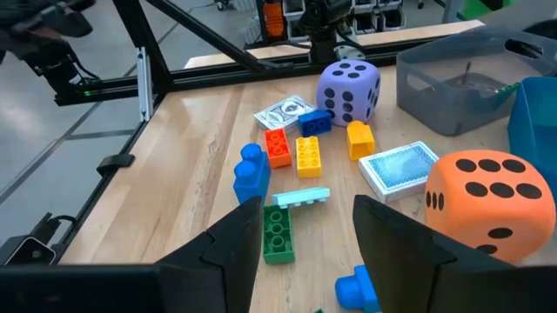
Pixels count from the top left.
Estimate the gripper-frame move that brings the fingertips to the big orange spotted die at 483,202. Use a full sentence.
Measured from the fingertips in the gripper's own frame, the big orange spotted die at 483,202 lies 16 cm right, 6 cm down and 11 cm forward.
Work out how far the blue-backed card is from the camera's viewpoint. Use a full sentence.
The depth of the blue-backed card is 35 cm.
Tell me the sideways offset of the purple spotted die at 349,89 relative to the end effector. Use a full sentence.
The side-to-side move that centers the gripper on the purple spotted die at 349,89 is 9 cm right.
